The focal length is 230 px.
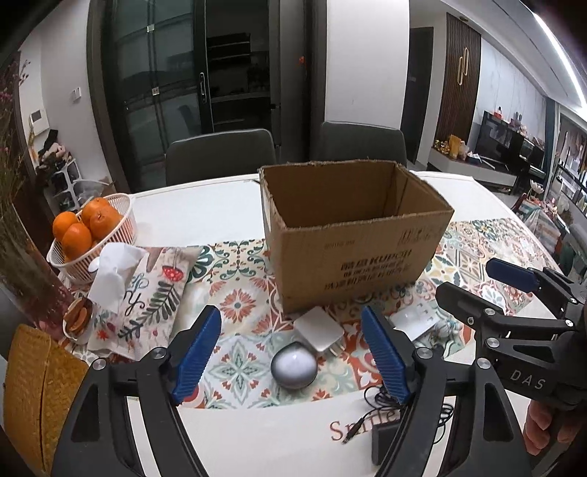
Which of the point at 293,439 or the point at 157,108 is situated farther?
the point at 157,108

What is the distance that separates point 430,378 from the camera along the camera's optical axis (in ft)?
0.188

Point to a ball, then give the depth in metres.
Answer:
[294, 367], 0.226 metres

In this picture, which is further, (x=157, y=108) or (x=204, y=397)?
(x=157, y=108)

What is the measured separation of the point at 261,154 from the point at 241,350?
0.581m

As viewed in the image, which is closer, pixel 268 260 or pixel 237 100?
pixel 268 260

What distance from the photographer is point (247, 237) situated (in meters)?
0.424

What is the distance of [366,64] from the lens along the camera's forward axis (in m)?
1.009

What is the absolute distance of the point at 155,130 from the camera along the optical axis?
3.943 feet

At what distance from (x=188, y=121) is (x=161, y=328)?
147.0 cm

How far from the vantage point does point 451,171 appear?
6.637ft

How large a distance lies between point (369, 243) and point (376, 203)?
0.187 metres

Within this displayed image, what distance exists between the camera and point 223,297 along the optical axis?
0.327 m

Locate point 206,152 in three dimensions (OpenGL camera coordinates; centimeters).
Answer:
(-26.8, 30.9, -63.6)

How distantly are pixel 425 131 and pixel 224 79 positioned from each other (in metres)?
2.888

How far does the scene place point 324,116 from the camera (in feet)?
4.105

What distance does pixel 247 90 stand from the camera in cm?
264.0

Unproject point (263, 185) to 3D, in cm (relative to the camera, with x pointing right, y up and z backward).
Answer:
(-3.3, 7.8, -26.4)
